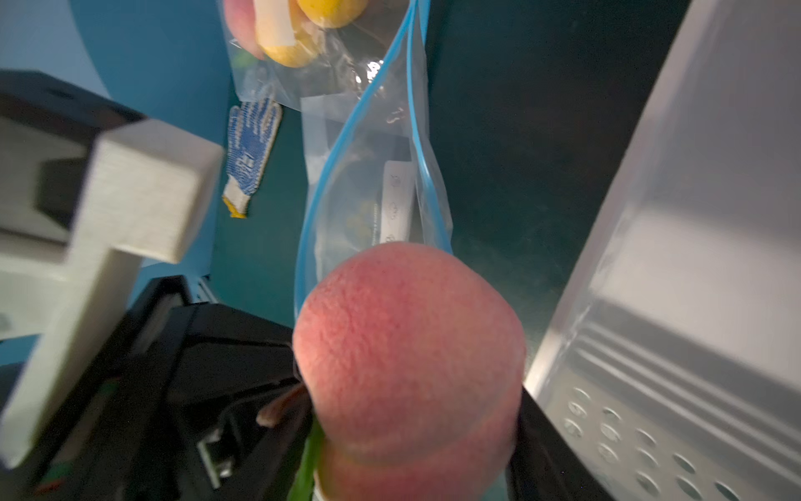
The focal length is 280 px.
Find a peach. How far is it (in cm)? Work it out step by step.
Pixel: (410, 345)
Endpoints: (302, 374), (522, 368)
Apparent size = √((522 - 302)² + (374 - 368)²) = 220 px
Actual size ≈ 5.9 cm
Depth = focal length × actual size / apparent size = 280 × 5.9 / 220 = 7.5 cm
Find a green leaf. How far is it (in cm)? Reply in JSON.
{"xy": [307, 472], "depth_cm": 7.3}
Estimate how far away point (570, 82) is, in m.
0.18
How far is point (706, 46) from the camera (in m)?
0.14
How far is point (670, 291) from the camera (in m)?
0.15
